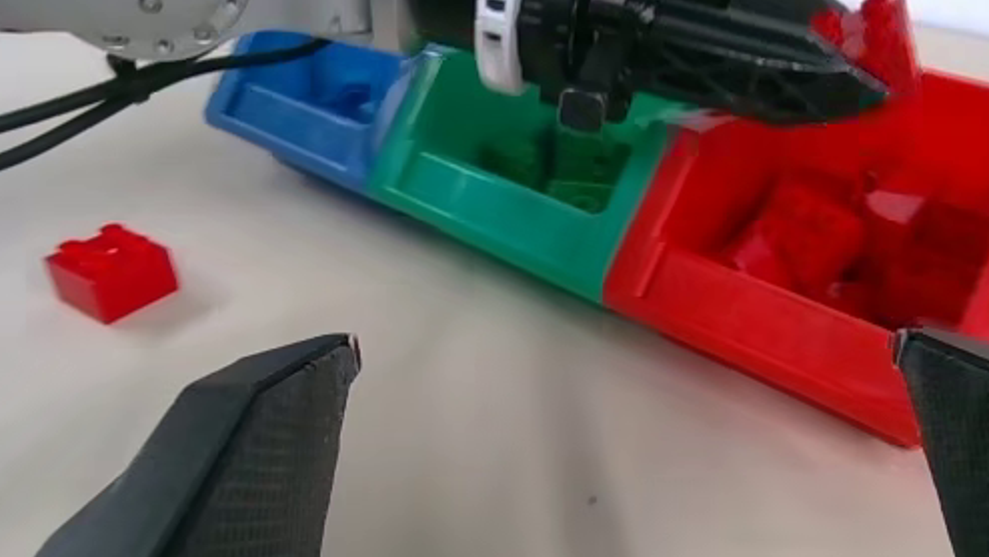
Looking at the red block at (111, 275), how wide is it?
4.1 centimetres
depth of the red block at (111, 275)
28.3 centimetres
